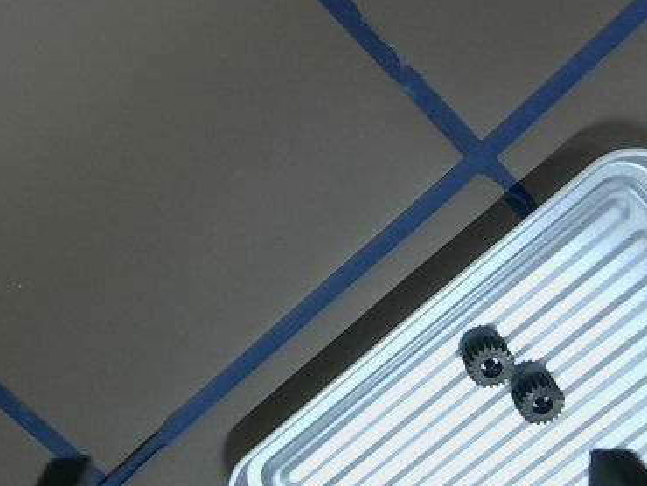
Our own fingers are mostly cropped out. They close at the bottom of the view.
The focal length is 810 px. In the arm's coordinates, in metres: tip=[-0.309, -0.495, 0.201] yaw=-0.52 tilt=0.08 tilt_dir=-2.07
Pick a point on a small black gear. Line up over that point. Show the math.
Small black gear: at (488, 359)
Where the gripper would land: (302, 219)
Gap right in the picture ≈ 0.083 m
Gap up in the picture ≈ -0.064 m
Picture right, in the arm's axes = (cos(yaw), sin(yaw)) = (cos(-0.52), sin(-0.52)) = (0.868, -0.497)
Picture up, in the arm's axes = (-sin(yaw), cos(yaw)) = (0.497, 0.868)
Move = gap right · picture right + gap up · picture up = 0.083 · (0.868, -0.497) + (-0.064) · (0.497, 0.868) = (0.040, -0.097) m
Target = tip + move = (-0.309, -0.495) + (0.040, -0.097) = (-0.269, -0.592) m
Distance to move = √(0.040² + (-0.097)²) = 0.105 m
Lined up to begin with (within 0.02 m)? 0.105 ≥ 0.02, so no
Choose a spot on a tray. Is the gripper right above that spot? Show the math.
Tray: at (406, 485)
Where the gripper would land: (302, 219)
Gap right in the picture ≈ 0.048 m
Gap up in the picture ≈ -0.135 m
Picture right, in the arm's axes = (cos(yaw), sin(yaw)) = (cos(-0.52), sin(-0.52)) = (0.868, -0.497)
Picture up, in the arm's axes = (-sin(yaw), cos(yaw)) = (0.497, 0.868)
Move = gap right · picture right + gap up · picture up = 0.048 · (0.868, -0.497) + (-0.135) · (0.497, 0.868) = (-0.025, -0.141) m
Target = tip + move = (-0.309, -0.495) + (-0.025, -0.141) = (-0.334, -0.636) m
Distance to move = √((-0.025)² + (-0.141)²) = 0.143 m
Lined up (within 0.02 m)? 0.143 ≥ 0.02, so no
